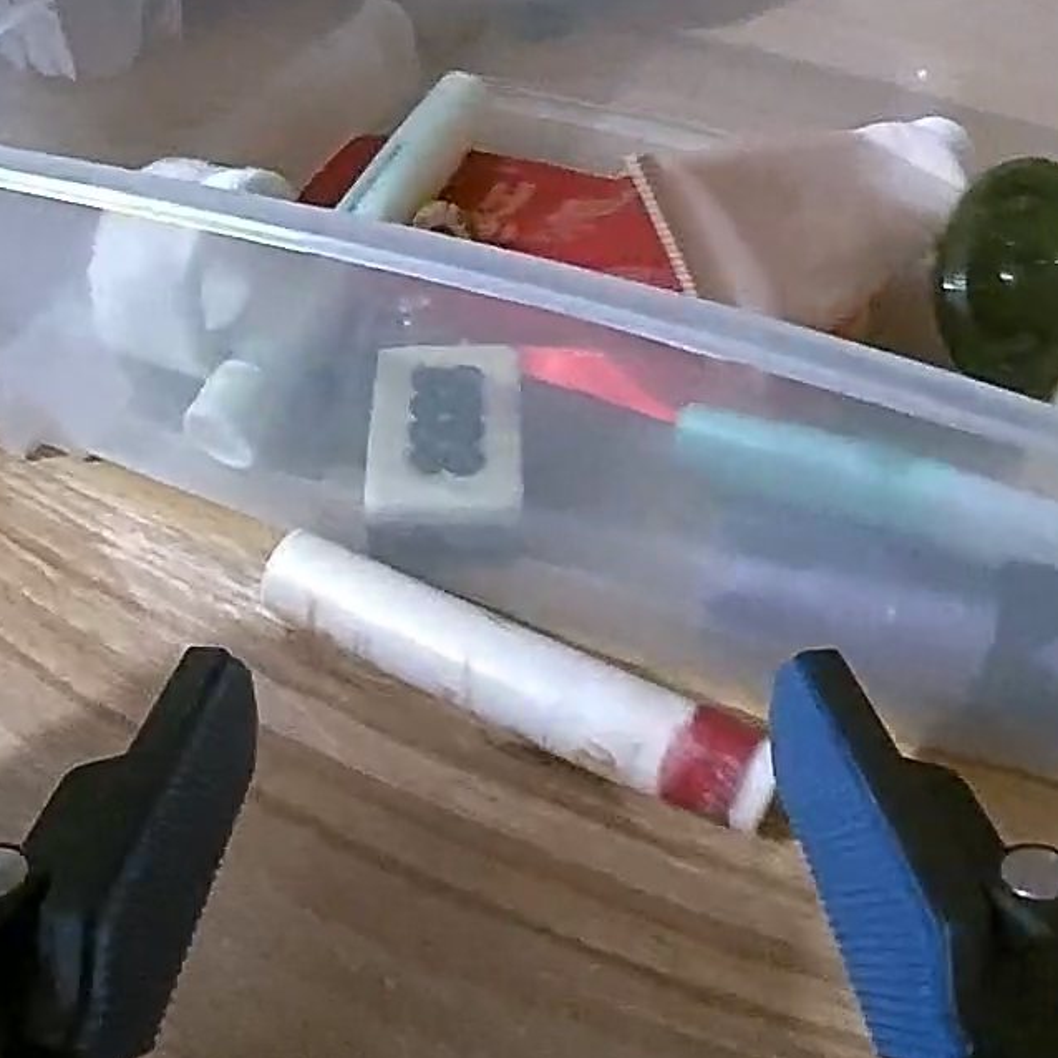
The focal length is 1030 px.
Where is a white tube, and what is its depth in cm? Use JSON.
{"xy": [675, 750], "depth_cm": 13.3}
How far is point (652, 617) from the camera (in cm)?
14.8
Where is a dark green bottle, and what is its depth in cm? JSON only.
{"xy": [1053, 264], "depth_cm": 14.7}
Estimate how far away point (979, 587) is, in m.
0.112
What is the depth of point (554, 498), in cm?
13.4
